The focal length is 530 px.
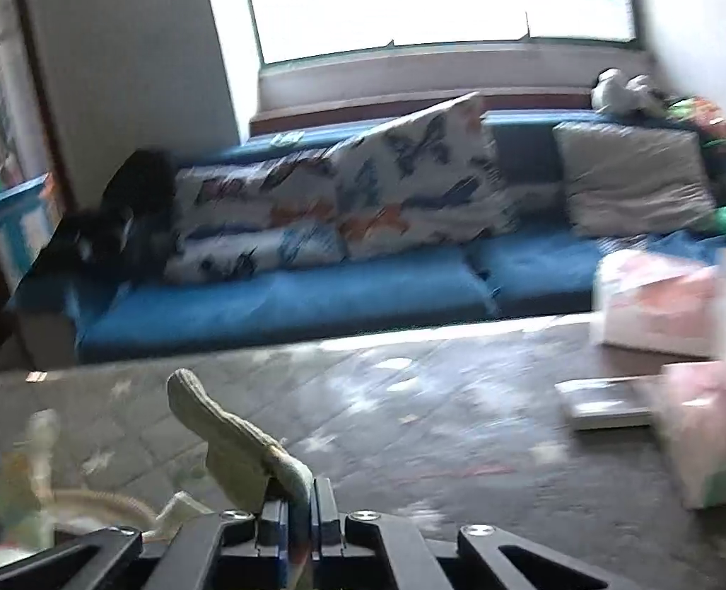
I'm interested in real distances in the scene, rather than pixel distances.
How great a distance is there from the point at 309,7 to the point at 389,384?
98.59 inches

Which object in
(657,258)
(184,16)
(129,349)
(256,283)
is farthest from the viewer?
(184,16)

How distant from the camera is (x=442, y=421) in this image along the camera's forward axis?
37.5 centimetres

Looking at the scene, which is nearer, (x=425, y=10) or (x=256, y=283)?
(x=256, y=283)

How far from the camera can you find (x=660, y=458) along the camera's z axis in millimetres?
305

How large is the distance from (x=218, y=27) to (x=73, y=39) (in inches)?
24.07

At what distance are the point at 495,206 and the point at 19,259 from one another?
2.861 meters

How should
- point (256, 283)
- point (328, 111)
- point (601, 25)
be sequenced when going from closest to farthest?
point (256, 283), point (328, 111), point (601, 25)

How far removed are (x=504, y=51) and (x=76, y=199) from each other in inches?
82.21

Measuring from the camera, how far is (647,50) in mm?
2315

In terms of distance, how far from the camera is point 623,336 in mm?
422

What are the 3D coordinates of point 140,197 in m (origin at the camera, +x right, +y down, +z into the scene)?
(-0.788, -0.371, 1.760)

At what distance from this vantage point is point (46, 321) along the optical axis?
1276 millimetres

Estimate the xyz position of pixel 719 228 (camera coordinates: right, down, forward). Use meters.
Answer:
(1.212, -0.263, 1.481)

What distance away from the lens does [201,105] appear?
1.883m

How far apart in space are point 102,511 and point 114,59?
78.41 inches

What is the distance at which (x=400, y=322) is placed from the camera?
1.308 meters

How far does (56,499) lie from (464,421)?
314 mm

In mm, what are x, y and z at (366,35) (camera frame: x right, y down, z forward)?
(51, -1318, 2441)

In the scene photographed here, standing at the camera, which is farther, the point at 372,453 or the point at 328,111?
the point at 328,111

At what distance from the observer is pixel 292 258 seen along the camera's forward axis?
163.3 centimetres

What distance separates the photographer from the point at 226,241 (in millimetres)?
1700

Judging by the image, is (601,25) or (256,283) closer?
(256,283)
